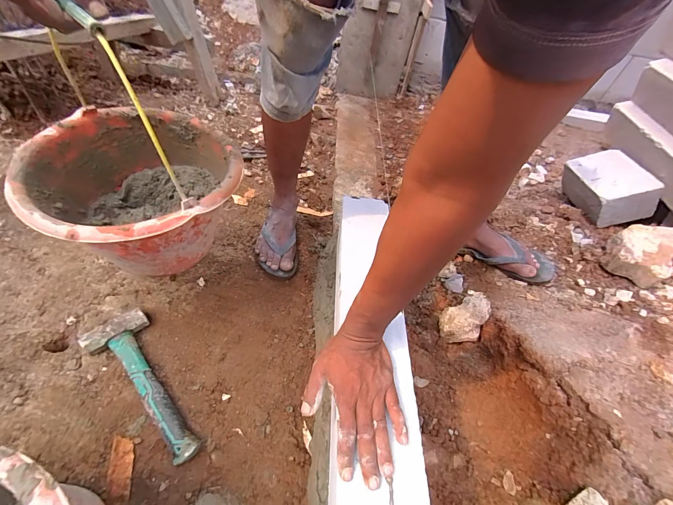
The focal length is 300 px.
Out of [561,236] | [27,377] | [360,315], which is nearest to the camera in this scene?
[360,315]

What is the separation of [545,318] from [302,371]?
20.62 inches

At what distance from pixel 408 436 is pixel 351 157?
41.64 inches

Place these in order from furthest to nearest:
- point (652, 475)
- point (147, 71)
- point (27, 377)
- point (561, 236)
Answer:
point (147, 71) → point (561, 236) → point (27, 377) → point (652, 475)

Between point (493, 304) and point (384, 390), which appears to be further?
point (493, 304)

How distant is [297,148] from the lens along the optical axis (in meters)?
0.67

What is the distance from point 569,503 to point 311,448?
1.281ft

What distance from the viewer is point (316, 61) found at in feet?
1.66

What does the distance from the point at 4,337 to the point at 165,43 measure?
1172 mm

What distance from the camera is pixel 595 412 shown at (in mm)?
490

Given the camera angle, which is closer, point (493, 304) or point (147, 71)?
point (493, 304)

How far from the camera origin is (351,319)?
38.1 cm

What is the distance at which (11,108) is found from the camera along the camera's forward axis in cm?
95.6

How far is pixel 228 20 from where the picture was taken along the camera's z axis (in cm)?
183.5

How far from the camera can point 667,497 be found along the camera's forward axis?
424 mm

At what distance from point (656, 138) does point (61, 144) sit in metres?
1.31

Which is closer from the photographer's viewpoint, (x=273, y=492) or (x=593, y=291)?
(x=273, y=492)

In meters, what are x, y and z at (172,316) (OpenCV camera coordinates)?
(-0.341, 0.133, 0.626)

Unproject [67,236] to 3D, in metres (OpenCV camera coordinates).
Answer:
(-0.331, -0.020, 0.370)

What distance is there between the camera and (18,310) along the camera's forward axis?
1.970 ft

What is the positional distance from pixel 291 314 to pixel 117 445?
36.9 centimetres

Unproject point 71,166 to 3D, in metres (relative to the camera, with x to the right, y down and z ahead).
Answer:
(-0.431, -0.139, 0.489)

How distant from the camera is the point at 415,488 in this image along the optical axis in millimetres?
329
